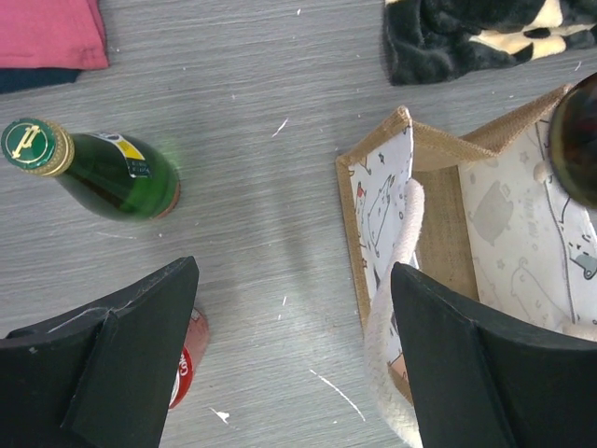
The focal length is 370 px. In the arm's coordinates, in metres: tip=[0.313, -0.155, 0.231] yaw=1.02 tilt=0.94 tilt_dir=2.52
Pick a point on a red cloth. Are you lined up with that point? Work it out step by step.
Red cloth: at (51, 32)
Where the gripper would land if lowered straight down: (275, 254)
Offset right in the picture ≈ -0.200 m
Offset up in the picture ≈ 0.193 m
Picture right, in the arm's axes = (cos(yaw), sin(yaw)) = (cos(1.02), sin(1.02)) = (0.523, 0.852)
Picture up, in the arm's axes = (-sin(yaw), cos(yaw)) = (-0.852, 0.523)
Move = offset right · picture right + offset up · picture up = -0.200 · (0.523, 0.852) + 0.193 · (-0.852, 0.523) = (-0.269, -0.069) m
Target = tip + move = (0.313, -0.155) + (-0.269, -0.069) = (0.044, -0.224) m
Distance to move = √((-0.269)² + (-0.069)²) = 0.278 m
Lined up (within 0.02 m)? 0.278 ≥ 0.02, so no
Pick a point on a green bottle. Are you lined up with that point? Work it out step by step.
Green bottle: at (104, 172)
Where the gripper would land if lowered straight down: (275, 254)
Offset right in the picture ≈ -0.109 m
Offset up in the picture ≈ 0.053 m
Picture right, in the arm's axes = (cos(yaw), sin(yaw)) = (cos(1.02), sin(1.02)) = (0.523, 0.852)
Picture up, in the arm's axes = (-sin(yaw), cos(yaw)) = (-0.852, 0.523)
Move = offset right · picture right + offset up · picture up = -0.109 · (0.523, 0.852) + 0.053 · (-0.852, 0.523) = (-0.102, -0.065) m
Target = tip + move = (0.313, -0.155) + (-0.102, -0.065) = (0.211, -0.220) m
Distance to move = √((-0.102)² + (-0.065)²) = 0.121 m
Lined up (within 0.02 m)? 0.121 ≥ 0.02, so no
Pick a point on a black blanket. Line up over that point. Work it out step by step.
Black blanket: at (476, 32)
Where the gripper would land if lowered straight down: (275, 254)
Offset right in the picture ≈ 0.204 m
Offset up in the picture ≈ 0.231 m
Picture right, in the arm's axes = (cos(yaw), sin(yaw)) = (cos(1.02), sin(1.02)) = (0.523, 0.852)
Picture up, in the arm's axes = (-sin(yaw), cos(yaw)) = (-0.852, 0.523)
Move = offset right · picture right + offset up · picture up = 0.204 · (0.523, 0.852) + 0.231 · (-0.852, 0.523) = (-0.090, 0.295) m
Target = tip + move = (0.313, -0.155) + (-0.090, 0.295) = (0.223, 0.140) m
Distance to move = √((-0.090)² + 0.295²) = 0.308 m
Lined up before moving (within 0.02 m)? 0.308 ≥ 0.02, so no
